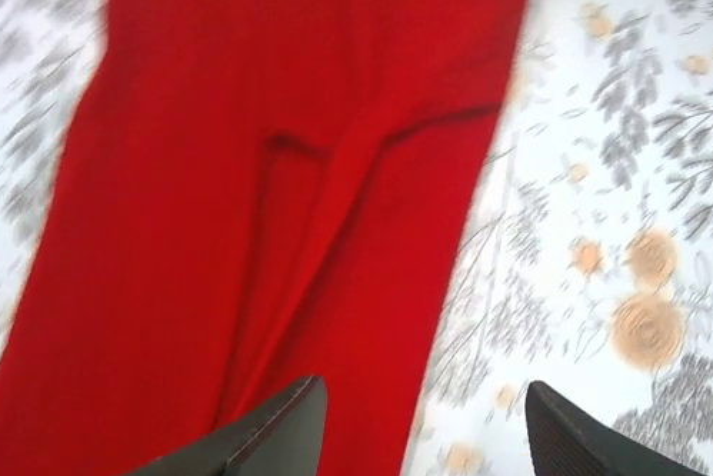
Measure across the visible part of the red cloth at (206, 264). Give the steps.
True size ≈ 20.6 cm
Edge pixels: (48, 223), (435, 325)
Size in the image = √((435 − 48)² + (325 − 223)²) = 400 px
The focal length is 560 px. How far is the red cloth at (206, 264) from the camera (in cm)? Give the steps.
Distance from the camera = focal length × true size ÷ size in the image = 560 × 20.6 ÷ 400 = 28.8 cm
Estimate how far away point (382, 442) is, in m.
0.291
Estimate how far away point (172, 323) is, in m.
0.283
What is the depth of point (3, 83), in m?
0.291
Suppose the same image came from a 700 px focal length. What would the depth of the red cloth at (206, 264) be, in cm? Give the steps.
Distance from the camera = focal length × true size ÷ size in the image = 700 × 20.6 ÷ 400 = 36.1 cm
